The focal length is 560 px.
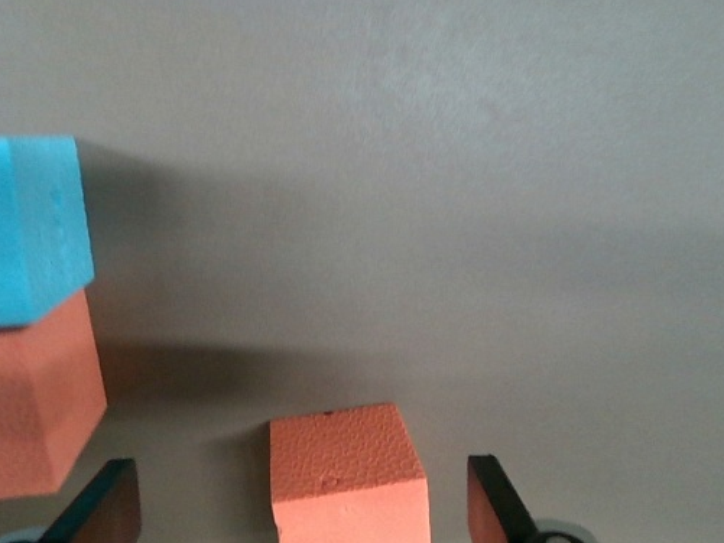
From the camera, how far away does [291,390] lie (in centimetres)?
25.7

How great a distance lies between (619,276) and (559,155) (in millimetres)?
67

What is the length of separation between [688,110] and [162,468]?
0.29m

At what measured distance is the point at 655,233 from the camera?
0.27 m

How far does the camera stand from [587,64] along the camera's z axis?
0.24 m

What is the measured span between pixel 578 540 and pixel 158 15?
0.22 meters

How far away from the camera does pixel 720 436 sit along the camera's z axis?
30.0 cm

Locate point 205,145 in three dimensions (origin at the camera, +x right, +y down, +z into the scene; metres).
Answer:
(-0.064, -0.051, 0.224)

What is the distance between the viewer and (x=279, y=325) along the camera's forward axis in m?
0.25

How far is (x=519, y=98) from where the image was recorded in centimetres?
24.0

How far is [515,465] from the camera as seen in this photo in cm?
28.5

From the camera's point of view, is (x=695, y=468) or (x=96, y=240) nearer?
(x=96, y=240)

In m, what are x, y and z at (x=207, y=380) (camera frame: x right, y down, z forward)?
(-0.070, 0.049, 0.249)

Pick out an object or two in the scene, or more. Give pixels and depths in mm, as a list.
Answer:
- loose orange block (350, 506): 211 mm

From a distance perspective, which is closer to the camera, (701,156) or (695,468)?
(701,156)

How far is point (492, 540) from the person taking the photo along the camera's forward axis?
12.6 cm

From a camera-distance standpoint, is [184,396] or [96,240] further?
[184,396]

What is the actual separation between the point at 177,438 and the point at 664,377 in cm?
24.0
